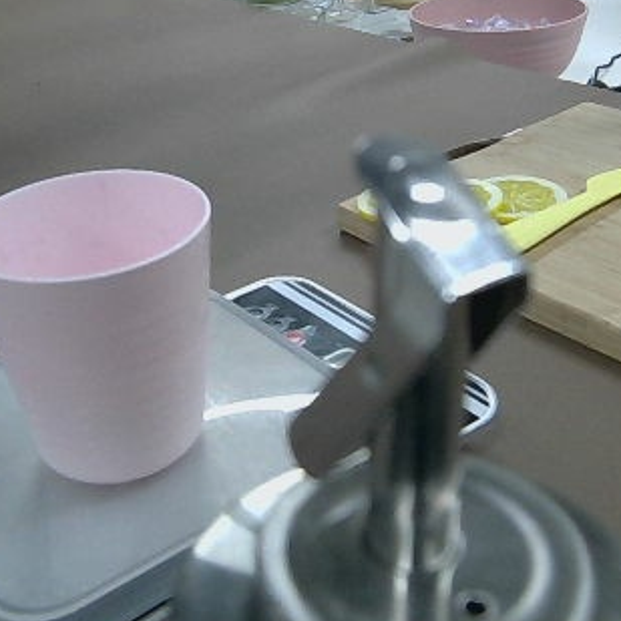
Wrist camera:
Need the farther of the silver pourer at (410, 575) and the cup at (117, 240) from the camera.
the cup

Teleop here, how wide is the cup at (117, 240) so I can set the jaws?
about 6.5 centimetres

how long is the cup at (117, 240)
about 10.2 centimetres

